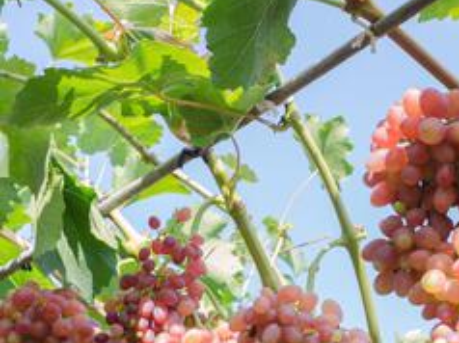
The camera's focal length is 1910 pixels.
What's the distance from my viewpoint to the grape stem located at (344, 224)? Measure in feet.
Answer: ~4.4 feet
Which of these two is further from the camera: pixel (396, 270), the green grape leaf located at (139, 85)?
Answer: the green grape leaf located at (139, 85)
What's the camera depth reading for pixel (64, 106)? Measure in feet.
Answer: ~4.3 feet
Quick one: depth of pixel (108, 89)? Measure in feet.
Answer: ~4.3 feet
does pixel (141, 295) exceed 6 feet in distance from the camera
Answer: no
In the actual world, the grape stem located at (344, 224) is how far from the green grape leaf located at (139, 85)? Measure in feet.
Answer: ~0.6 feet
